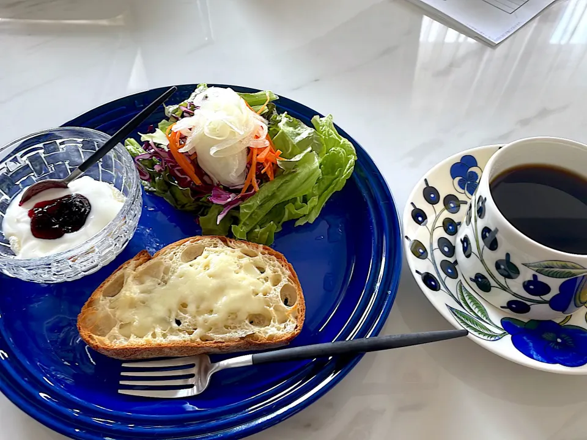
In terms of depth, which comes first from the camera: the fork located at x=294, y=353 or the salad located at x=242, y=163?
fork
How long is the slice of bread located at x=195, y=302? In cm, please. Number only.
12.7
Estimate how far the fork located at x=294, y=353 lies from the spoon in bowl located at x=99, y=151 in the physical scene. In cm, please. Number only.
17.3
